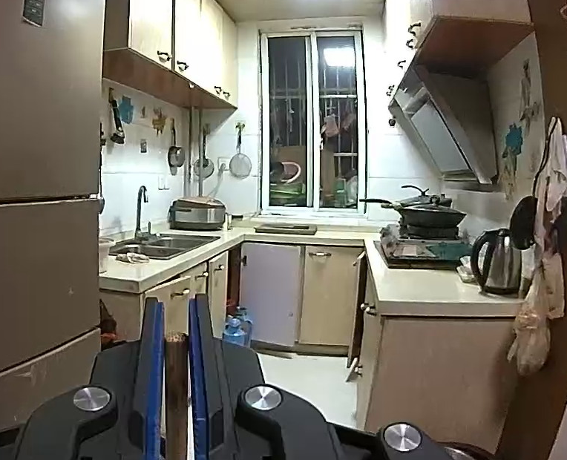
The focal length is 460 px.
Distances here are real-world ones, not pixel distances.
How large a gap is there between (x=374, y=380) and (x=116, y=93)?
75.31 inches

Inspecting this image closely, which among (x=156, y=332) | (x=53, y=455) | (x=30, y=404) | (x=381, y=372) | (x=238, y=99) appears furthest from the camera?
(x=238, y=99)

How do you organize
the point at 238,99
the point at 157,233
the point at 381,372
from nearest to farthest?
the point at 381,372 → the point at 157,233 → the point at 238,99

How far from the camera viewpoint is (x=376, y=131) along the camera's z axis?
3.203m

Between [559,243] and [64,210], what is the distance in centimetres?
128.4

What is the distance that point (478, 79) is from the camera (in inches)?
73.43

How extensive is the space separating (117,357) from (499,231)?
5.124 ft

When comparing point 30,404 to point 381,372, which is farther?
point 381,372

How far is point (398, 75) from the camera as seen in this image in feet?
7.604

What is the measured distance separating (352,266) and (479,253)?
4.401 feet

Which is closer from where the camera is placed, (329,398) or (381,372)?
(381,372)

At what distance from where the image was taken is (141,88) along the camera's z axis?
2.423m

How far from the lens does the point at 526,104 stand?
145.2 cm

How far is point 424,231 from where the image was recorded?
1.944m

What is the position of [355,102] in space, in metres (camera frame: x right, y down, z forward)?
(0.562, -0.920, 3.286)

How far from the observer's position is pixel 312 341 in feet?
9.629

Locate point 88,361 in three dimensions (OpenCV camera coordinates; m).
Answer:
(-0.478, 0.346, 1.055)

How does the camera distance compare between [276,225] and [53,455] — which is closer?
[53,455]

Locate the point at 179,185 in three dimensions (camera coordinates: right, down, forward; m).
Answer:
(-0.732, -0.316, 3.155)

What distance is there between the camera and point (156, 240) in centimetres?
240.0

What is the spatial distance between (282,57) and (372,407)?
8.705ft

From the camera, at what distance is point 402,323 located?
54.01 inches

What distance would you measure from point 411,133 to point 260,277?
1420mm
